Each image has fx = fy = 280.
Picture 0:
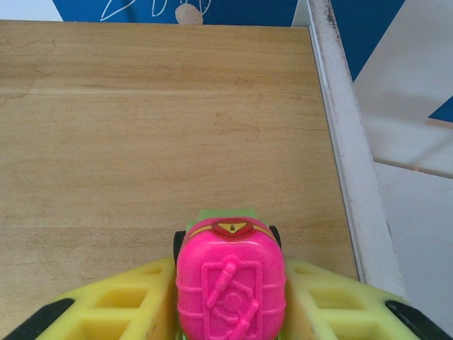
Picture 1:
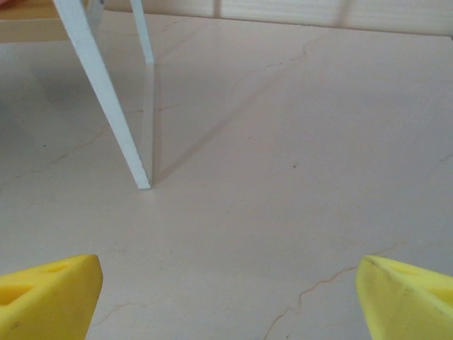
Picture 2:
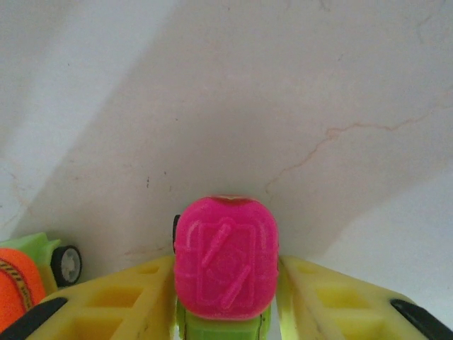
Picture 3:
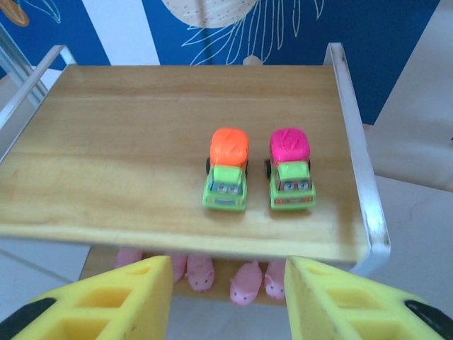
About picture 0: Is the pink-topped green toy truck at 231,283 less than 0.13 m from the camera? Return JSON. {"answer": true}
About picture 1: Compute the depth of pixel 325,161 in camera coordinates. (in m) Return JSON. {"answer_m": 0.292}
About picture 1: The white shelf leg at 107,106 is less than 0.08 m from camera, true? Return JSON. {"answer": false}
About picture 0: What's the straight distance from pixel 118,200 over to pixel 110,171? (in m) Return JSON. {"answer_m": 0.014}
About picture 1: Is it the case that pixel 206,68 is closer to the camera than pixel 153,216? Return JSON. {"answer": false}
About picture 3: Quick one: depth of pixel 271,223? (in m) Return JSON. {"answer_m": 0.186}
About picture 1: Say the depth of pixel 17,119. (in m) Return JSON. {"answer_m": 0.314}
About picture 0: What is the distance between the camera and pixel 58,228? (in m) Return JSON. {"answer_m": 0.109}
